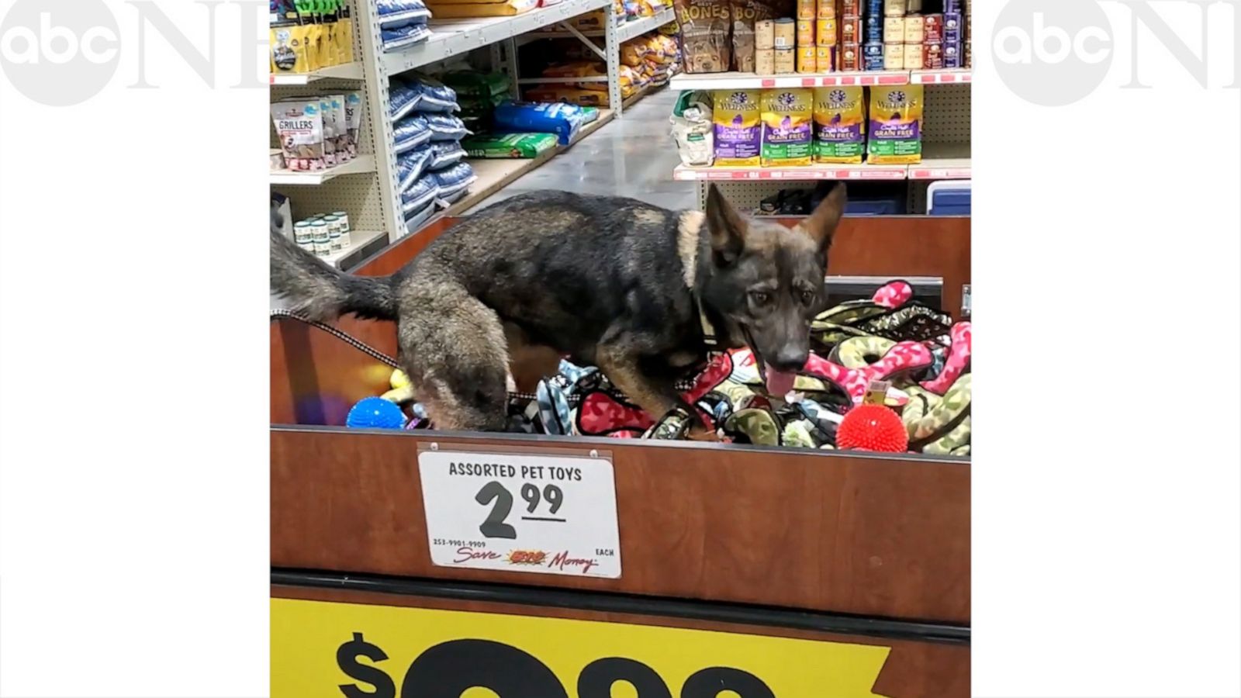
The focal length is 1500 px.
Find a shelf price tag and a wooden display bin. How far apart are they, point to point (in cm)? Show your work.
Shelf price tag: at (520, 512), depth ≈ 254.2 cm
Wooden display bin: at (682, 545), depth ≈ 249.7 cm
Gap across the image ≈ 27.8 cm
Depth gap = 254.2 - 249.7 = 4.5 cm
Total distance = √(gap across the image² + depth gap²) = √(27.8² + 4.5²) = 28.2 cm
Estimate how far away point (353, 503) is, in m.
2.591
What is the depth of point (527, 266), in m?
3.004
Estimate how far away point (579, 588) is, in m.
2.560
